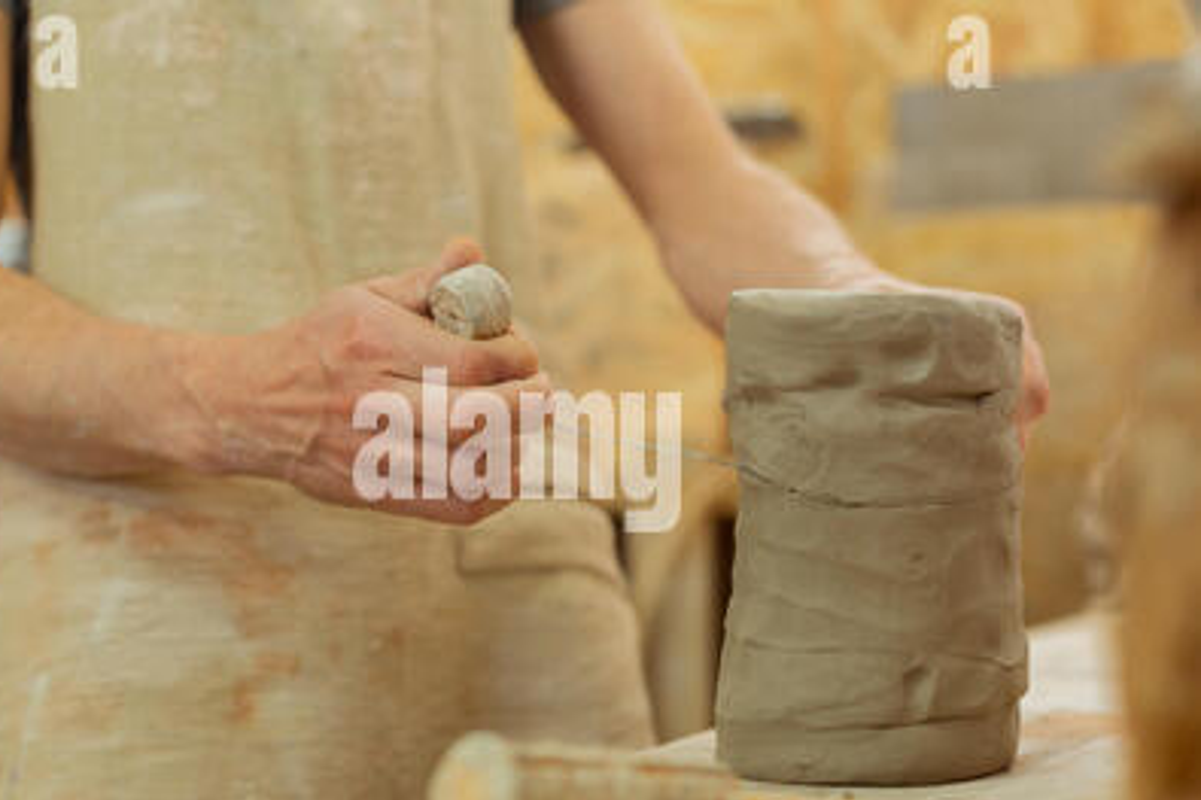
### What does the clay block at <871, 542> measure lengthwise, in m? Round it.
0.17

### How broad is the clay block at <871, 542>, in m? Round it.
0.10

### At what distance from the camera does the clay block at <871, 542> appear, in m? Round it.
1.00

